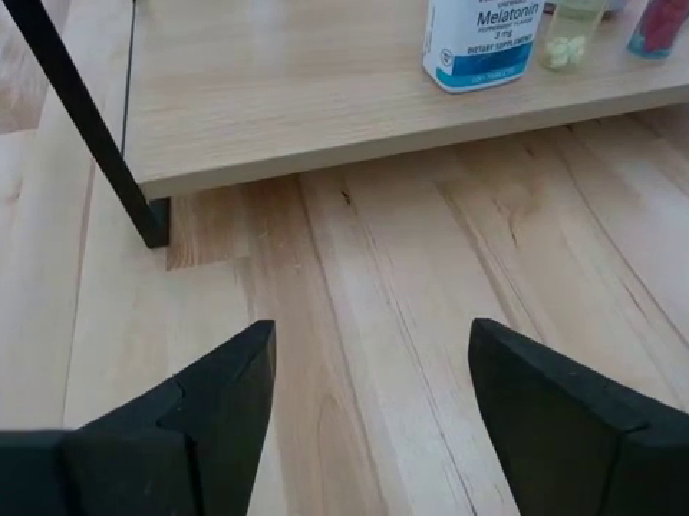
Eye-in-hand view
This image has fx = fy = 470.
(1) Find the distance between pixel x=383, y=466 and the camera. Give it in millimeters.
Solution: 181
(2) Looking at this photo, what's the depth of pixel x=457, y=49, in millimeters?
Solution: 227
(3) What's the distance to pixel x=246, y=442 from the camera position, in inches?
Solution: 3.3
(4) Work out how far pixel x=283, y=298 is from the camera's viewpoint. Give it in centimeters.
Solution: 22.9
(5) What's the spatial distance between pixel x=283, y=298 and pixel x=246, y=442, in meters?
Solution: 0.146
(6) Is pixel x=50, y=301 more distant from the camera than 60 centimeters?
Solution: no
